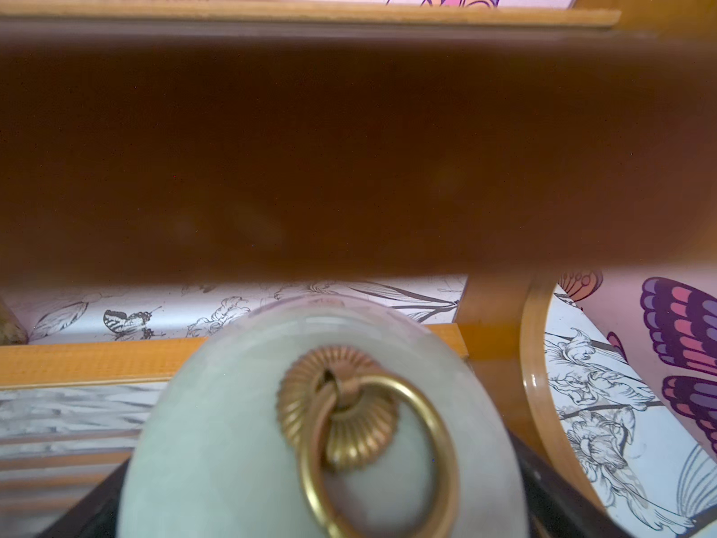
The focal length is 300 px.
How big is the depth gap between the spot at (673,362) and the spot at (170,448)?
Around 329 mm deeper.
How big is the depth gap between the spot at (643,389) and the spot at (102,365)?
Around 210 mm deeper.
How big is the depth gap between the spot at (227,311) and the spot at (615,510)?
Around 117 mm deeper.
